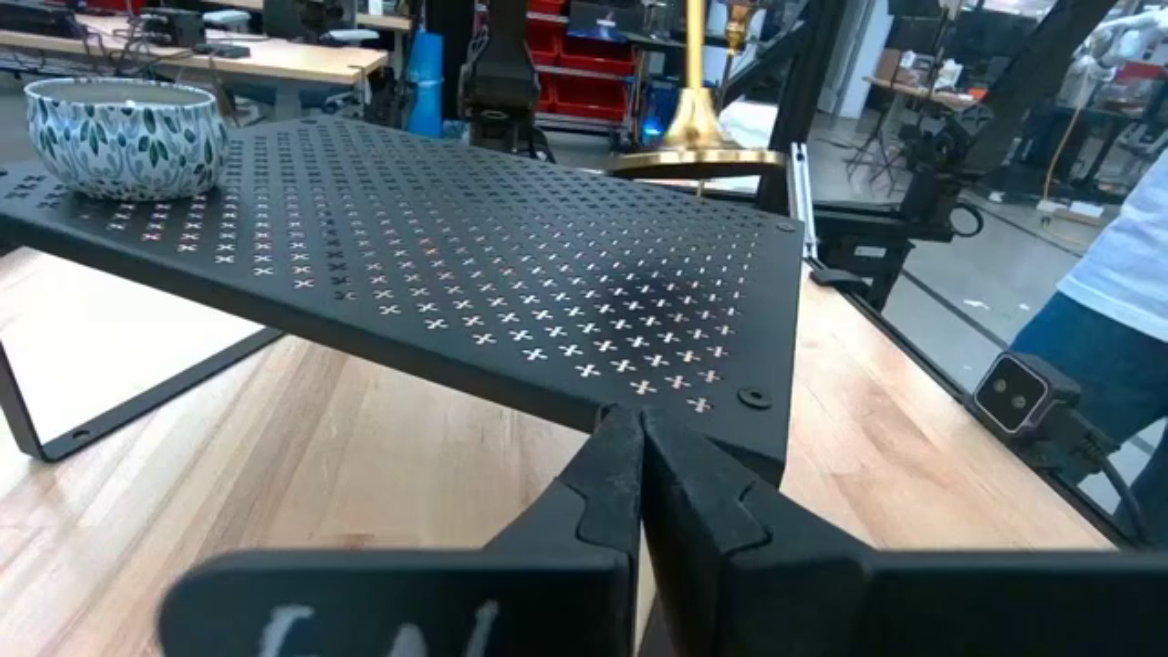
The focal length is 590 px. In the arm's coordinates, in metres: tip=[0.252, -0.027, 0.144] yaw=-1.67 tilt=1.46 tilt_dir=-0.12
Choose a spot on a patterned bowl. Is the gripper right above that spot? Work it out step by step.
Patterned bowl: pixel (125, 134)
Spot straight below the gripper: below the image
Offset right in the image: about -0.178 m
Offset up in the image: about 0.127 m
Image right, in the arm's axes = (cos(yaw), sin(yaw)) = (cos(-1.67), sin(-1.67)) = (-0.099, -0.995)
Image up, in the arm's axes = (-sin(yaw), cos(yaw)) = (0.995, -0.099)
Move = offset right * image right + offset up * image up = -0.178 * (-0.099, -0.995) + 0.127 * (0.995, -0.099) = (0.144, 0.165) m
Goal = tip + move = (0.252, -0.027) + (0.144, 0.165) = (0.396, 0.138) m
Length of the move = sqrt(0.144^2 + 0.165^2) = 0.219 m
Lined up (within 0.02 m)? 0.219 >= 0.02, so no
